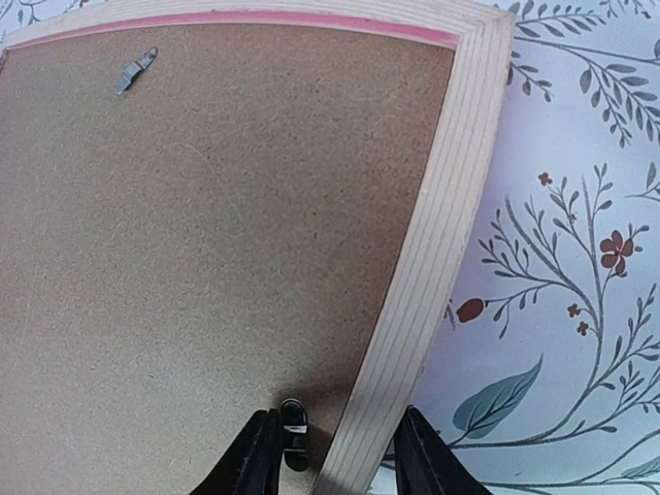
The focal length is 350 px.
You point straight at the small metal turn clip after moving 8.6 cm left and 10.5 cm up.
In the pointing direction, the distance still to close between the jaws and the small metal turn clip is 8.4 cm.
